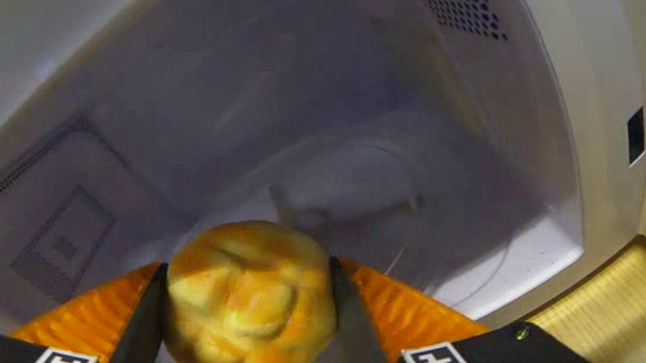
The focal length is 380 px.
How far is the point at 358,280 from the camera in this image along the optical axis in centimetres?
12.7

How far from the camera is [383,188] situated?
0.210 meters

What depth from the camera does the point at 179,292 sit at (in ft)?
0.369

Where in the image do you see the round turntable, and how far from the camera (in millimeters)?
(356, 193), 218 millimeters

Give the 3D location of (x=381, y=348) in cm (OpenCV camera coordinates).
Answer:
(1.6, 4.7, 8.5)

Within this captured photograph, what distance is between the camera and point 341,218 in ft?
0.694

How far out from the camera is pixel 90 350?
0.073 meters

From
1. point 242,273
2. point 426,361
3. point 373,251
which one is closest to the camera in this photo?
point 426,361

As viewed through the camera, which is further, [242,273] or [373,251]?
[373,251]

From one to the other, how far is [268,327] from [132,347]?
1.60 inches

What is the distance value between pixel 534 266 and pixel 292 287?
8.9 centimetres

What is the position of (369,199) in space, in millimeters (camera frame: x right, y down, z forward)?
(26, 11, 209)

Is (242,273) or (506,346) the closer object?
(506,346)

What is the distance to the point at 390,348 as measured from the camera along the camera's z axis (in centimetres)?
8.7

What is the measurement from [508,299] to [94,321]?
0.133 m

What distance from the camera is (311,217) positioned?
22.5cm

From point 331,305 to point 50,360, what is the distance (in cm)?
8.7

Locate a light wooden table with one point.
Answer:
(638, 308)

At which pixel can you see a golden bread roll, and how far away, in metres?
(248, 301), 0.109 metres

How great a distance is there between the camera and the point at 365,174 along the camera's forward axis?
226 millimetres
